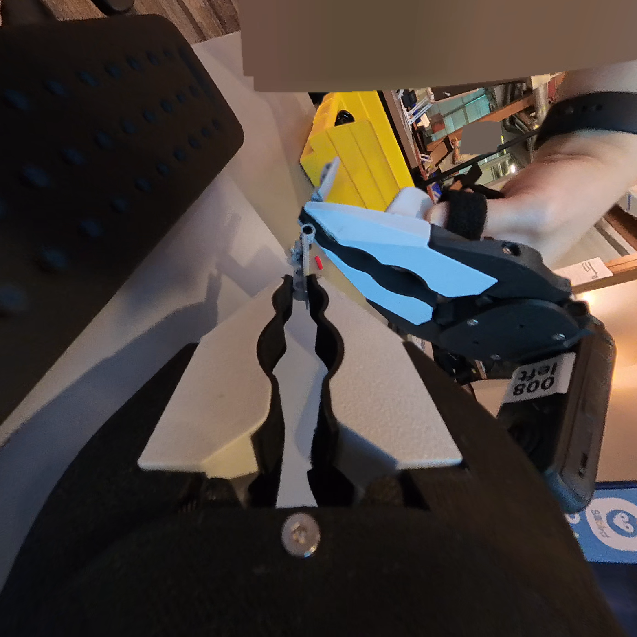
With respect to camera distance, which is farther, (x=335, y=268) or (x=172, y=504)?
(x=335, y=268)

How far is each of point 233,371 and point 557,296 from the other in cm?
15.9

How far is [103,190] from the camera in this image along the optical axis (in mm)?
138

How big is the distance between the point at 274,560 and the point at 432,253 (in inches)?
5.60

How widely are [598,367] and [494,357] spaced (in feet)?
0.167

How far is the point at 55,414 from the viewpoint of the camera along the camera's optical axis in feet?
0.395

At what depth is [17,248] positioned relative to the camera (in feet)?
0.345

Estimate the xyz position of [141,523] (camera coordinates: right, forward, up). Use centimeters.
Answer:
(-3.0, 5.5, -3.4)

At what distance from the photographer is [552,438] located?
15.5cm

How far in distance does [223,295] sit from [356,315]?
0.451ft

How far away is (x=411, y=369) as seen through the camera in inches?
3.45

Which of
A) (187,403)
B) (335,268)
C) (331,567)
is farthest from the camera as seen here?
(335,268)

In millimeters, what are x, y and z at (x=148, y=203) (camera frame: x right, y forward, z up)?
(-86, 158, 58)

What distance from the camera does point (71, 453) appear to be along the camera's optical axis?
12.2 centimetres

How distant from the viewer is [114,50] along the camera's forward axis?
16.4 centimetres

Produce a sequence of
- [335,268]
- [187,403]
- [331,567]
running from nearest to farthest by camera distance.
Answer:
[331,567]
[187,403]
[335,268]

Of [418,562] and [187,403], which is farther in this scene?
[187,403]

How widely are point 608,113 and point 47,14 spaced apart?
442mm

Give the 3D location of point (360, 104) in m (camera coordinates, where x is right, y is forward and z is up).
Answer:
(0.067, 0.523, 0.350)

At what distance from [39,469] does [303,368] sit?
0.633ft

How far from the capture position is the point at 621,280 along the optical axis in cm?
310.4

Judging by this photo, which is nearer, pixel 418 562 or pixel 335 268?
pixel 418 562

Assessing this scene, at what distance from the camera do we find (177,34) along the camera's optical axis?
22.0 centimetres
